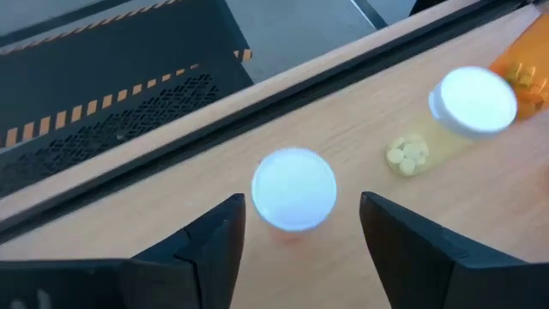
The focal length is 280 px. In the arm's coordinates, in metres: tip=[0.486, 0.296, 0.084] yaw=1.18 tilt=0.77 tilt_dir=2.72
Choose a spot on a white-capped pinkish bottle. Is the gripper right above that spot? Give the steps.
White-capped pinkish bottle: at (294, 190)
Where the gripper would land: (302, 205)
Offset right in the image ≈ -0.006 m
Offset up in the image ≈ -0.003 m
Image right, in the arm's axes = (cos(yaw), sin(yaw)) = (cos(1.18), sin(1.18)) = (0.381, 0.925)
Image up, in the arm's axes = (-sin(yaw), cos(yaw)) = (-0.925, 0.381)
Move = offset right * image right + offset up * image up = -0.006 * (0.381, 0.925) + (-0.003) * (-0.925, 0.381) = (0.000, -0.007) m
New position = tip + move = (0.486, 0.296) + (0.000, -0.007) = (0.486, 0.289) m
Length of the move = sqrt(0.000^2 + (-0.007)^2) = 0.007 m
Lined up (within 0.02 m)? 0.007 < 0.02, so yes
